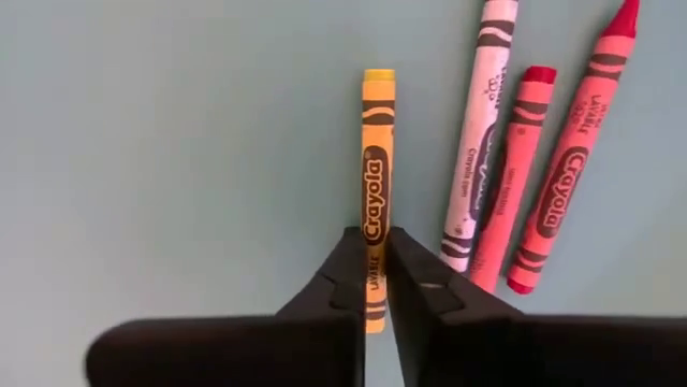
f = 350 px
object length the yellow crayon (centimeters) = 7.7
